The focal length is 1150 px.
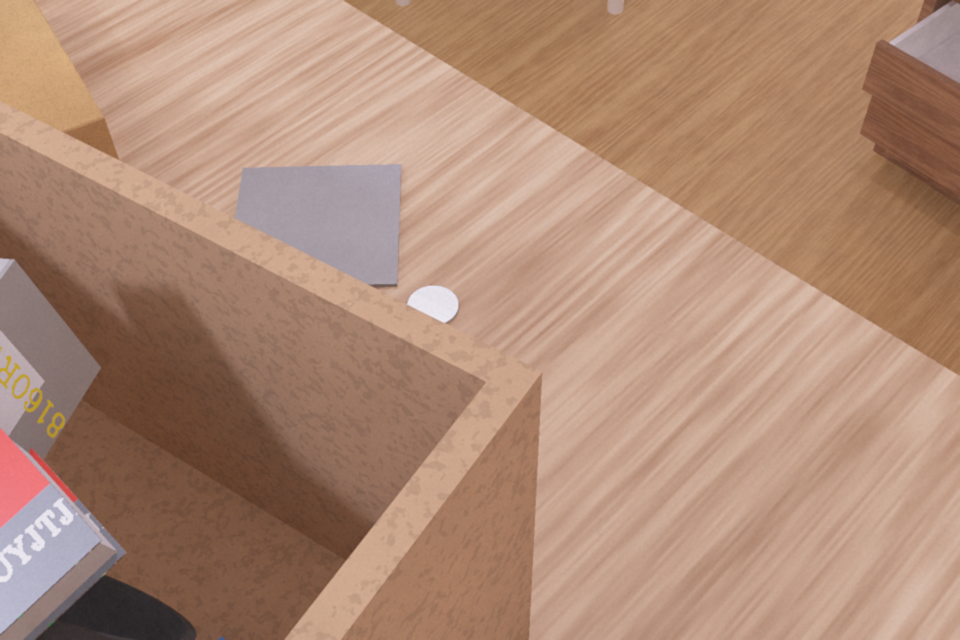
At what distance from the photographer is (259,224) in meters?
0.561

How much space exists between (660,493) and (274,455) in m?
0.158

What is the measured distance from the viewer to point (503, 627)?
14.94 inches

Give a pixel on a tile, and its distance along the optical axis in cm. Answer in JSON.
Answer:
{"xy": [330, 214], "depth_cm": 56.5}

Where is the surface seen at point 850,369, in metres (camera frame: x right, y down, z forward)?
(0.163, 0.022, 0.504)

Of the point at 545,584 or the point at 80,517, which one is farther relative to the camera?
the point at 545,584

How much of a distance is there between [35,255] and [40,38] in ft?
0.731

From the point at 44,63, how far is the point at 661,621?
40.0 cm

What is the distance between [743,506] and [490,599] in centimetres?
15.3

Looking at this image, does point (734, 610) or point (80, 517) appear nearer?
point (80, 517)

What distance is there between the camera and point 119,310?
0.400 meters

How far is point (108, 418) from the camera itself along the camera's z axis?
19.25 inches

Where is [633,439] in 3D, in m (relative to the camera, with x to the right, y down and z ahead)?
(0.065, 0.050, 0.482)

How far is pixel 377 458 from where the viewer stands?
363 millimetres

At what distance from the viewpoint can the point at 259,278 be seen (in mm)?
324

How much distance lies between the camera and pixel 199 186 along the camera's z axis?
58.2cm

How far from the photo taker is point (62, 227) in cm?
37.8

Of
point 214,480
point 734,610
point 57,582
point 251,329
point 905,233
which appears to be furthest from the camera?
point 905,233
